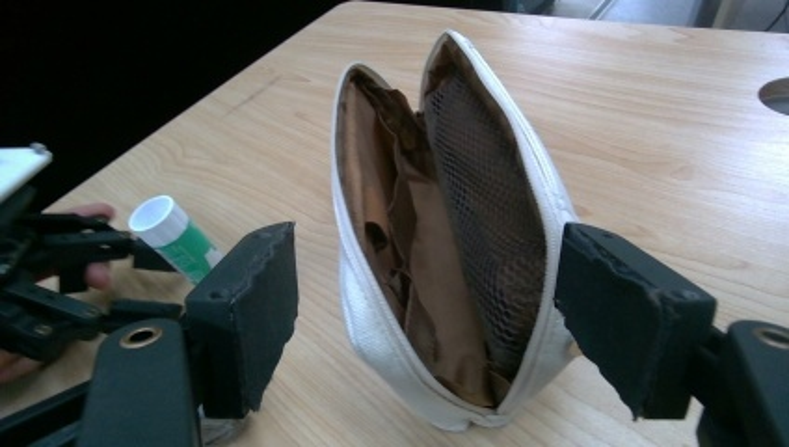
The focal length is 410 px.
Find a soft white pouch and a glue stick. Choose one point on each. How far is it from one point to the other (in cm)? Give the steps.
Soft white pouch: at (453, 207), depth ≈ 22.3 cm
Glue stick: at (162, 226), depth ≈ 21.8 cm
Offset in the image plane ≈ 15.8 cm
Depth offset = 22.3 - 21.8 = 0.5 cm
Distance = √(offset in the image plane² + depth offset²) = √(15.8² + 0.5²) = 15.8 cm
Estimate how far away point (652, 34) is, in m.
0.376
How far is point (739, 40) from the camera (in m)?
0.342
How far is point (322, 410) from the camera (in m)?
0.220
